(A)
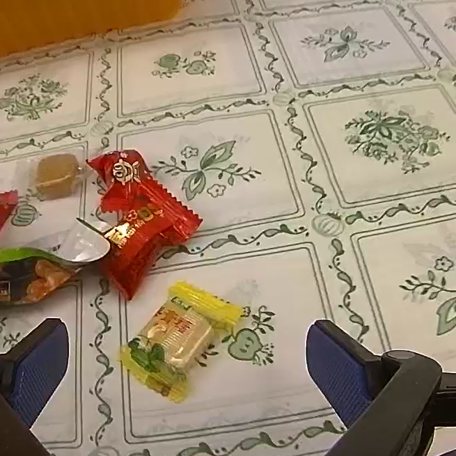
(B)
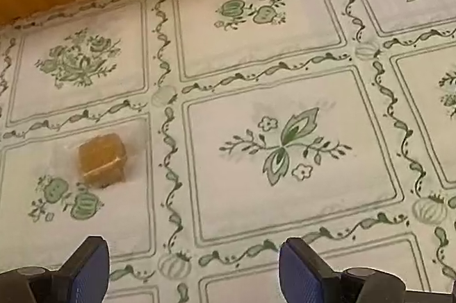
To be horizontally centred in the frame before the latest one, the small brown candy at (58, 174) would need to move right.
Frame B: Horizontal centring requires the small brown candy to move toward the right.
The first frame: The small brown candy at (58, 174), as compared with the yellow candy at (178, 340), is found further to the left in the image.
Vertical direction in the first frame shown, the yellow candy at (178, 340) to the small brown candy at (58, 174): up.
